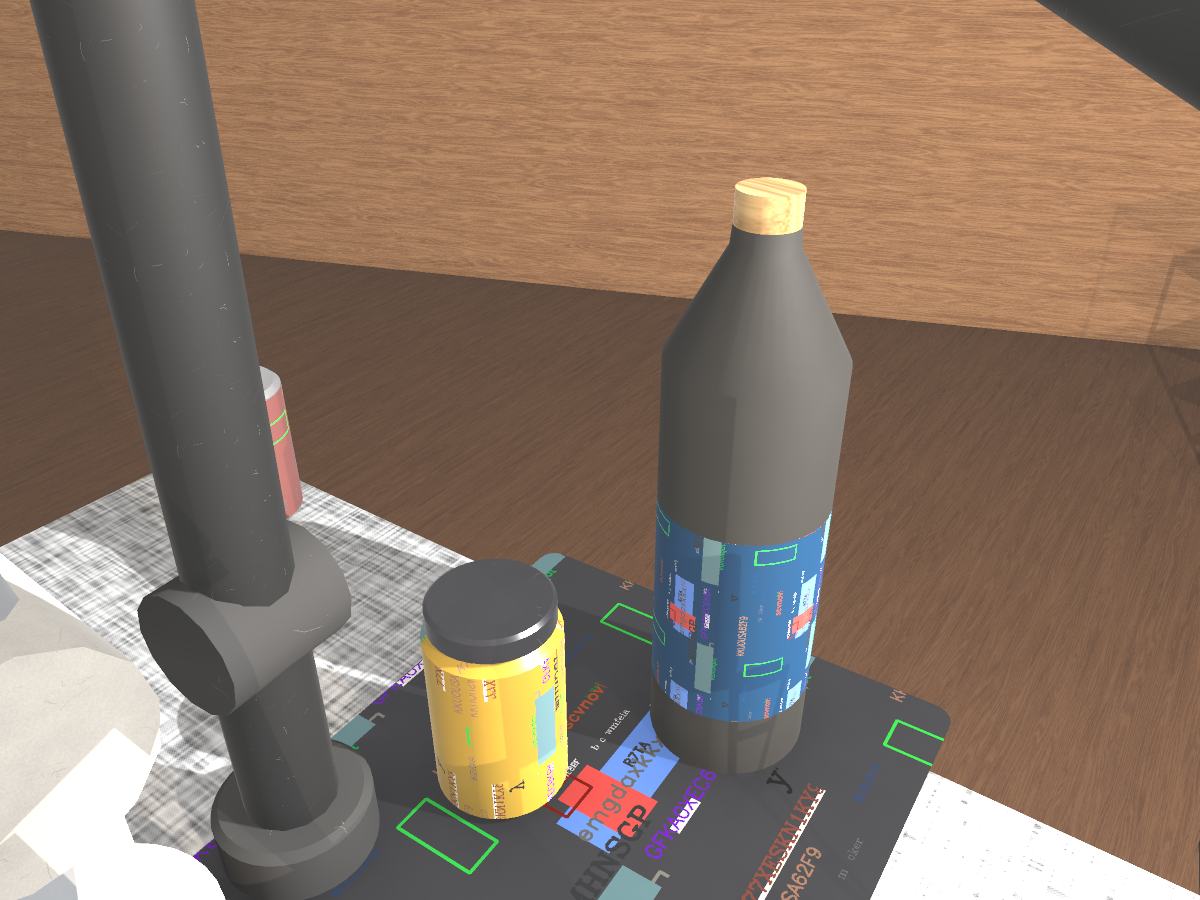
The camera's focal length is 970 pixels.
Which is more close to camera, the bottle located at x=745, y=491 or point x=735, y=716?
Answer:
The bottle located at x=745, y=491
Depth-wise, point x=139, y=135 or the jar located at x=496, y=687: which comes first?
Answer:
Point x=139, y=135
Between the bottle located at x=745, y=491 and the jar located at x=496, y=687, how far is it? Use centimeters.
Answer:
About 14.8 centimeters
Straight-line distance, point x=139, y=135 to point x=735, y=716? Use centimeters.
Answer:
About 38.4 centimeters
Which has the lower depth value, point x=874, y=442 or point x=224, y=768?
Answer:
Point x=224, y=768
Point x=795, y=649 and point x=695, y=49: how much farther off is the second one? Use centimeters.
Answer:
About 203.3 centimeters
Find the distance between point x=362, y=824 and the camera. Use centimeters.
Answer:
About 47.4 centimeters
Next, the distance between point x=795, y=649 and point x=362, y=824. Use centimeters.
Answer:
About 23.2 centimeters
